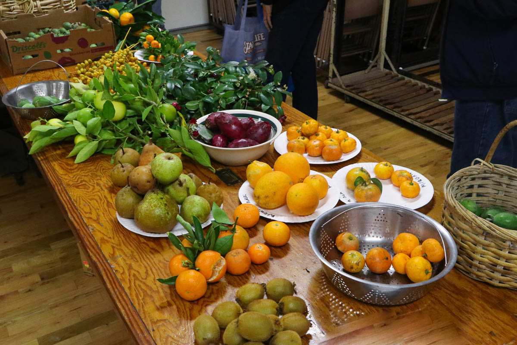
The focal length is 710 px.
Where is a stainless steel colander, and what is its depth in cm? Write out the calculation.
Position in the image: (380, 236)
Endpoints: (309, 236), (454, 265)
Size in the image = sqrt((454 - 309)^2 + (265 - 236)^2) = 148 px
True size ≈ 30.4 cm
Depth = focal length * true size / size in the image = 710 * 30.4 / 148 = 145.8 cm
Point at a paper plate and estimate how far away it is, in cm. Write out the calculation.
Position in the image: (285, 210)
Endpoints: (243, 203), (337, 202)
Size in the image = sqrt((337 - 243)^2 + (203 - 202)^2) = 94 px
True size ≈ 21.7 cm
Depth = focal length * true size / size in the image = 710 * 21.7 / 94 = 163.9 cm
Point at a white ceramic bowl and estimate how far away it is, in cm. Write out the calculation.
Position in the image: (244, 152)
Endpoints: (211, 158), (279, 121)
Size in the image = sqrt((279 - 211)^2 + (158 - 121)^2) = 77 px
True size ≈ 19.8 cm
Depth = focal length * true size / size in the image = 710 * 19.8 / 77 = 182.6 cm
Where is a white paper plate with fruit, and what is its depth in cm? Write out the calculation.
Position in the image: (294, 195)
Endpoints: (238, 199), (338, 197)
Size in the image = sqrt((338 - 238)^2 + (199 - 197)^2) = 100 px
True size ≈ 22.7 cm
Depth = focal length * true size / size in the image = 710 * 22.7 / 100 = 161.2 cm
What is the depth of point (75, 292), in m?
2.39
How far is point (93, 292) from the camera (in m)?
2.39
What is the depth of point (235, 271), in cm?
144.1
